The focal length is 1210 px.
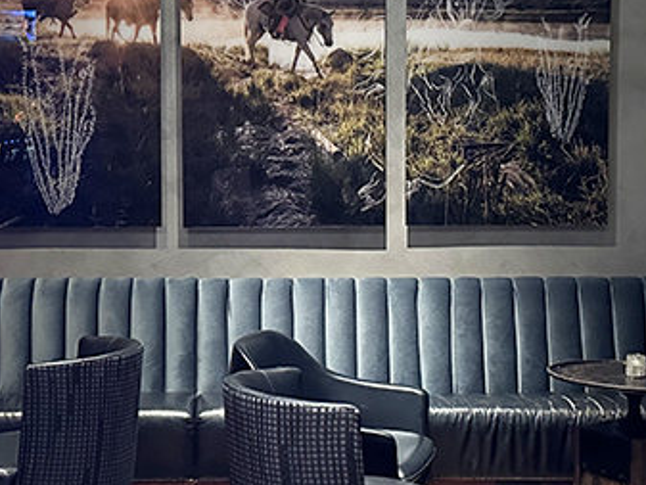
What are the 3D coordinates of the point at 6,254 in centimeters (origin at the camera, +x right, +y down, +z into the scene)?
(-151, 5, 576)

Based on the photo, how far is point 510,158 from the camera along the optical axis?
5.75 metres

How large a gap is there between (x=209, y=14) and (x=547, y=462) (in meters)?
2.57

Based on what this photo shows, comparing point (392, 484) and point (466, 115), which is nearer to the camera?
point (392, 484)

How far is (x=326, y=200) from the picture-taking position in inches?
227

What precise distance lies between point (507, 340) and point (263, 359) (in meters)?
1.41

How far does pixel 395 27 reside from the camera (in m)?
5.75

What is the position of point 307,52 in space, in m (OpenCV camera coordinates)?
(-0.07, -0.90, 5.71)

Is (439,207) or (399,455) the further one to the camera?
(439,207)

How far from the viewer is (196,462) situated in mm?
4984

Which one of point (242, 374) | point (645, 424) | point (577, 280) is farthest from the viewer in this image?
point (577, 280)

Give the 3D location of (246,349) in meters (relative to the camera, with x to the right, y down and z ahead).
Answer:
(-0.29, 0.41, 4.56)

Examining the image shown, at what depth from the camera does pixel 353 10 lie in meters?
5.71

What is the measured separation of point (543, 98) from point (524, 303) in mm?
986

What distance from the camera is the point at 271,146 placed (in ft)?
18.8

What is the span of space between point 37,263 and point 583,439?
8.93 ft

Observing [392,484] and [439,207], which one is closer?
[392,484]

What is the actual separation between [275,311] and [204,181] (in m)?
0.72

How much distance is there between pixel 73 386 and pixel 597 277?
2.77 m

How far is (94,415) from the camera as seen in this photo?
4135 mm

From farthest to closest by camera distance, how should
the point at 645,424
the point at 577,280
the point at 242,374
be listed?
the point at 577,280 → the point at 645,424 → the point at 242,374

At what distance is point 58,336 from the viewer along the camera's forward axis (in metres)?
5.51

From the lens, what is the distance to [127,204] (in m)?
5.74
